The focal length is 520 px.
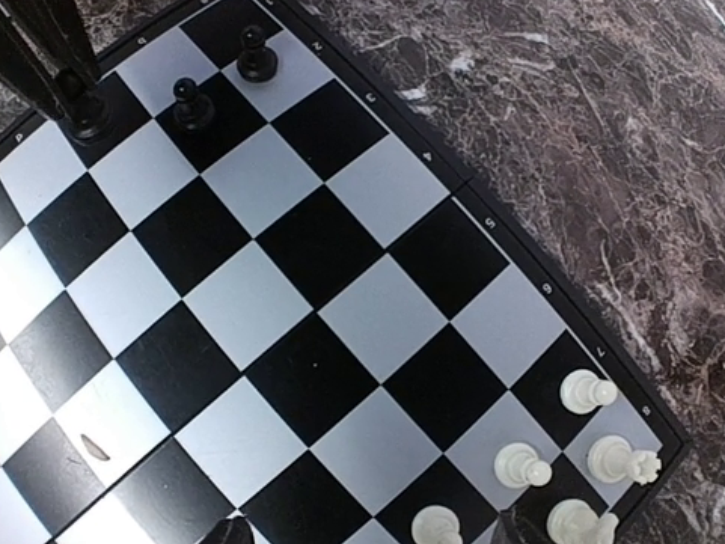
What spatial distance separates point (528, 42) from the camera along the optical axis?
22.2cm

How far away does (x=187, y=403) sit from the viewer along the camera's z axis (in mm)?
159

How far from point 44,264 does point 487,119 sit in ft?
0.608

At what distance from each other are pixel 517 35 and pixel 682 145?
0.099 m

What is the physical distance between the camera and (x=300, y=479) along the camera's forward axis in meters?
0.157

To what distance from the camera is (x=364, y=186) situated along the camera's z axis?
7.12 inches

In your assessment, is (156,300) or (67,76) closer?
(67,76)

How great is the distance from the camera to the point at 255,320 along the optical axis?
16.7 cm

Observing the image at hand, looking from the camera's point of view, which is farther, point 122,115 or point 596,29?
point 596,29

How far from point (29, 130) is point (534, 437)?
8.86 inches

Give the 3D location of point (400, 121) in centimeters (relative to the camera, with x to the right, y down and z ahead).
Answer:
(1.4, -5.6, 18.8)

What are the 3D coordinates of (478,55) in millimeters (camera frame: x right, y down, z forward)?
(52, -99, 217)

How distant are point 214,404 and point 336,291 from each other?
0.055 m

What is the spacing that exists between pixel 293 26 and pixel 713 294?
0.223 m

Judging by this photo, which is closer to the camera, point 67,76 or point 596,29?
point 67,76

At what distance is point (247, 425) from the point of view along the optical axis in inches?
6.27

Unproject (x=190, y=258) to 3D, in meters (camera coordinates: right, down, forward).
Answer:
(-0.058, -0.005, 0.169)

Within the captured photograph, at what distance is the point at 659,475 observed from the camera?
0.168 meters

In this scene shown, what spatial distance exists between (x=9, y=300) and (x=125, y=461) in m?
0.073

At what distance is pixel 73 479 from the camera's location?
14.9 centimetres

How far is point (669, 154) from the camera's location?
21.8cm

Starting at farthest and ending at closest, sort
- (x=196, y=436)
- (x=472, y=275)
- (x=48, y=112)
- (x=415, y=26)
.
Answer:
(x=415, y=26) > (x=472, y=275) > (x=196, y=436) > (x=48, y=112)

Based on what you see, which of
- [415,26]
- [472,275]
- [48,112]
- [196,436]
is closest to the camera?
[48,112]
